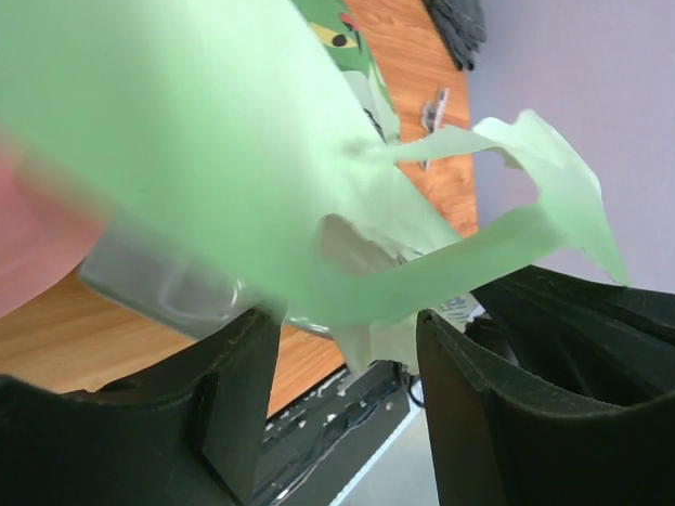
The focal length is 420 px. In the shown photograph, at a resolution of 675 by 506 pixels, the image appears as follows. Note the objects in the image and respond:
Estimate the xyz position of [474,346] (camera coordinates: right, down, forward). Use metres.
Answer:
(0.034, 0.023, 0.104)

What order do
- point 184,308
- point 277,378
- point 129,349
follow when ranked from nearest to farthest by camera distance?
1. point 129,349
2. point 184,308
3. point 277,378

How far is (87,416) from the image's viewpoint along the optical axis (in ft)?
0.150

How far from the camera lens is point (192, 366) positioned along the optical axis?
0.086 meters

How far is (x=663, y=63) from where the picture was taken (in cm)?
61.8

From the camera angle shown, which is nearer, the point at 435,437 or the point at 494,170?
the point at 435,437

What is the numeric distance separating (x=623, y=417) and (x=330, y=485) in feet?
1.409

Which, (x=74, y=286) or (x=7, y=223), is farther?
(x=74, y=286)

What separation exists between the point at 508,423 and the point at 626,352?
0.091m

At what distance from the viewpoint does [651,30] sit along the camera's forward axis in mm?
619

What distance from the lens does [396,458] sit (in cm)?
52.4

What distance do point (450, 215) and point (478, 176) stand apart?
168 mm

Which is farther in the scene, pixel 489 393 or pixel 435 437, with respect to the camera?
pixel 435 437

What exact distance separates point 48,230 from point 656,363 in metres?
0.196

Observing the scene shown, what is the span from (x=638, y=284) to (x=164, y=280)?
0.743 meters

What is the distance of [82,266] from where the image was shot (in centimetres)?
20.9

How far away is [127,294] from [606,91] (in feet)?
2.458

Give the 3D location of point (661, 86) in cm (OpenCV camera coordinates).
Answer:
(49.0, -25.2, 62.4)

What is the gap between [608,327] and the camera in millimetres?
130

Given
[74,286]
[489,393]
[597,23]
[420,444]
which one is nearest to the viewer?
[489,393]

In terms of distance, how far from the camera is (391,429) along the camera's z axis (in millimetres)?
508

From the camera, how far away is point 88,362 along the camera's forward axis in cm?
23.7

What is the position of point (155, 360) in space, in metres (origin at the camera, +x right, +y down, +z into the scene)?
(-0.116, 0.068, 0.270)
